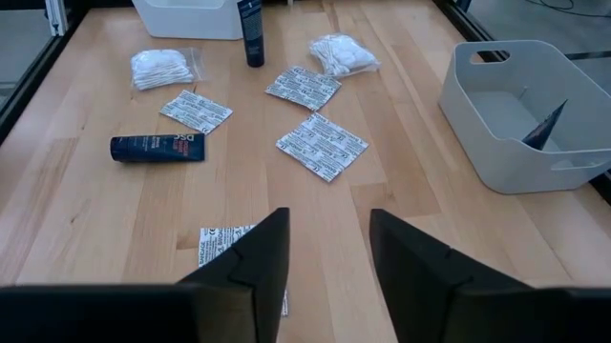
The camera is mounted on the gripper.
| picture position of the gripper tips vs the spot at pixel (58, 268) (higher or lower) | higher |
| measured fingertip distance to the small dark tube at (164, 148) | 12 inches |
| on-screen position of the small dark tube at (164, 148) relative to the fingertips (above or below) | above |
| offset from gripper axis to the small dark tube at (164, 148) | left: 7 inches; down: 2 inches |
